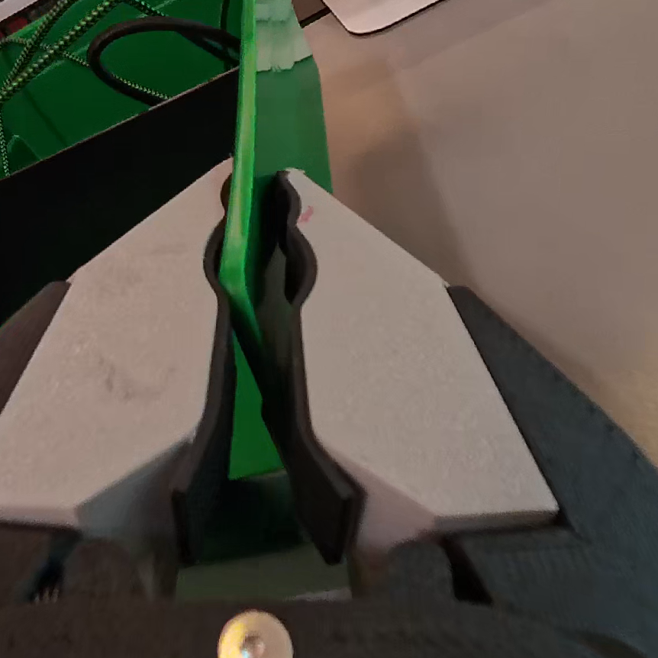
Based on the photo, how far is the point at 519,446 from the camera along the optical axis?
0.077 meters

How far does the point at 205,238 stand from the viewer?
0.102m

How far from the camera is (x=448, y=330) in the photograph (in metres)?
0.090

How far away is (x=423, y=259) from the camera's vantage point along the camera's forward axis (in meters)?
0.323

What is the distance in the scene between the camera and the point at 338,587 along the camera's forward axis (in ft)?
0.493

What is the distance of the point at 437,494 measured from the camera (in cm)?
7.1

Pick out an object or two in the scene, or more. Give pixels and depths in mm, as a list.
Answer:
- silver round-head screw [255,651]: 58 mm

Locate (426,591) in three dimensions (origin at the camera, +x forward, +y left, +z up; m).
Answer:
(0.063, -0.008, -0.023)

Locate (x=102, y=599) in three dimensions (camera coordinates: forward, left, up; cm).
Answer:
(5.6, 2.0, -2.3)

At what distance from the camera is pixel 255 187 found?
4.69 inches

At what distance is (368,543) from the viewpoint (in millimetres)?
77
